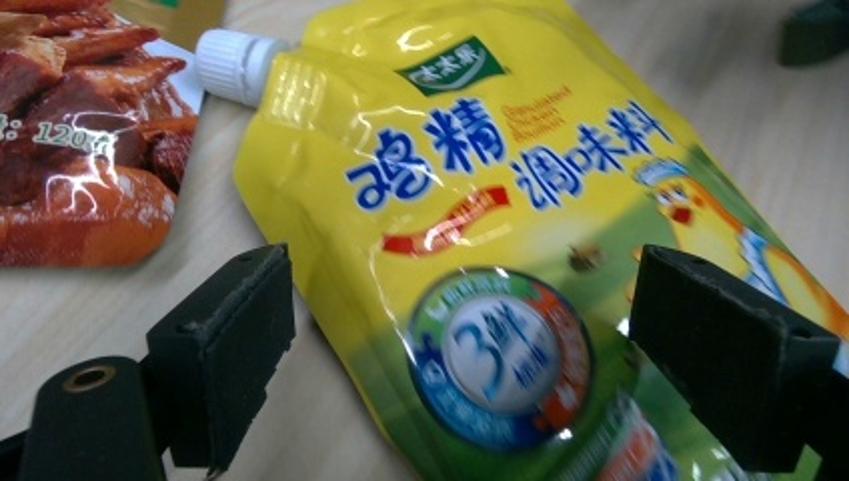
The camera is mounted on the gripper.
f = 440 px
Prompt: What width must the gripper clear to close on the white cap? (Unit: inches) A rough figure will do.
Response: approx. 1 inch

